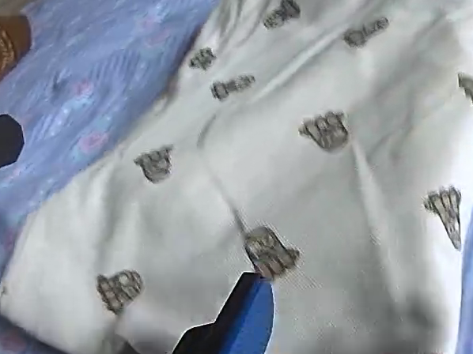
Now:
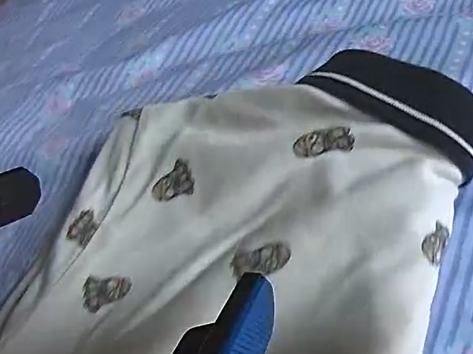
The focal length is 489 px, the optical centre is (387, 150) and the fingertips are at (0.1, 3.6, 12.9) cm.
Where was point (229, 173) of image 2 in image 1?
out of view
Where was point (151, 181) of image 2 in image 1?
[261, 19]
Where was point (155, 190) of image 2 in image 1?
[267, 19]
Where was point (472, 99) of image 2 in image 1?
out of view
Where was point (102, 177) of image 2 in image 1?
[215, 29]
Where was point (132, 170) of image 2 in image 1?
[243, 17]
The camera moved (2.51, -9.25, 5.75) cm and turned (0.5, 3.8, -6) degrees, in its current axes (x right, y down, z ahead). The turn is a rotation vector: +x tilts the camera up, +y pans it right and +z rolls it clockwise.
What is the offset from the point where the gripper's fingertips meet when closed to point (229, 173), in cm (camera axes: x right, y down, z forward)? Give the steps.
In image 1: out of view, so can't triangulate
Depth: about 19.3 cm
Right of the camera: about -6.5 cm
Down from the camera: about 0.9 cm
Offset = (right, down, depth) - fingertips = (-6.5, 0.9, 19.3) - (0.1, 3.6, 12.9) = (-6.6, -2.7, 6.4) cm
Is that point where the fingertips would close? no
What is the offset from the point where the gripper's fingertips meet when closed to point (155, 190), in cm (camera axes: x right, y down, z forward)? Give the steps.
In image 1: (267, 19)
Lens distortion: large, but it mostly cancels out here
Without the rotation = (267, 19) rotated by (-0.5, -3.8, 6) degrees = (247, 8)
Shift in y = 8 - 190 = -182 px
Pixels from centre = 8 - 150 = -142 px
Depth = (focal length * move down - pixels from centre * move ahead) / shift = (489 * (-9.25) - (-142) * 5.75) / (-182) = (-4523.25 - (-816.5)) / (-182) = -3706.75 / (-182) = 20.4 cm
Right of the camera: about -10.6 cm
Down from the camera: about 1.8 cm
Offset = (right, down, depth) - fingertips = (-10.6, 1.8, 20.4) - (0.1, 3.6, 12.9) = (-10.7, -1.8, 7.5) cm
Is that point where the fingertips would close? no
